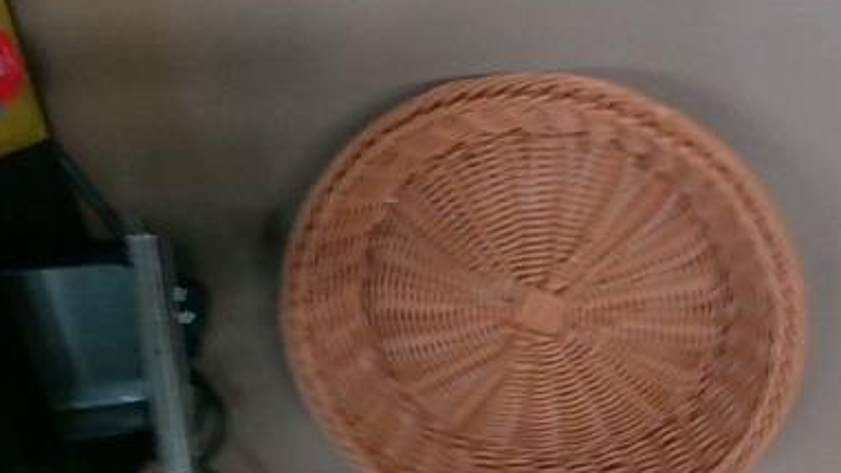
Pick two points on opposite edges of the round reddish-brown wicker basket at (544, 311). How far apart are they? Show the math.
Real size ≈ 29.3 cm
Edge pixels: (339, 154), (751, 463)
Apparent size = √((751 - 339)² + (463 - 154)²) = 515 px
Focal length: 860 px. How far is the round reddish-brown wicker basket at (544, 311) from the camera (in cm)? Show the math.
Distance = focal length · real size / apparent size = 860 · 29.3 / 515 = 48.9 cm
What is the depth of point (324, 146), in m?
0.509
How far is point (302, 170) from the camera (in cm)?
51.7
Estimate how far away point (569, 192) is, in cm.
48.7
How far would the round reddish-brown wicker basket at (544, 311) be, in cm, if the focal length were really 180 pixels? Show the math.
Distance = focal length · real size / apparent size = 180 · 29.3 / 515 = 10.2 cm
